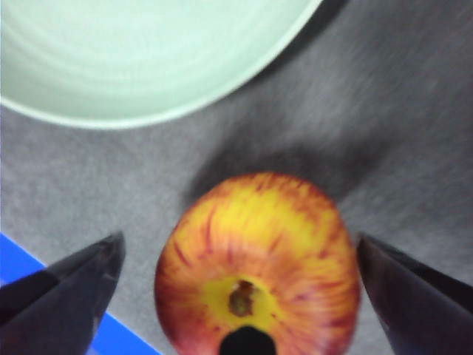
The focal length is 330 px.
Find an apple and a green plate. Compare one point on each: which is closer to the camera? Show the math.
Apple: at (259, 257), depth ~ 9.6 cm
Green plate: at (87, 63), depth ~ 15.0 cm
Comparison: 9.6 < 15.0
Closer: apple
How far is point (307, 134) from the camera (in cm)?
14.9
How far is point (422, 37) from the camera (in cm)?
13.5
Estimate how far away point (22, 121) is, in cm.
16.7
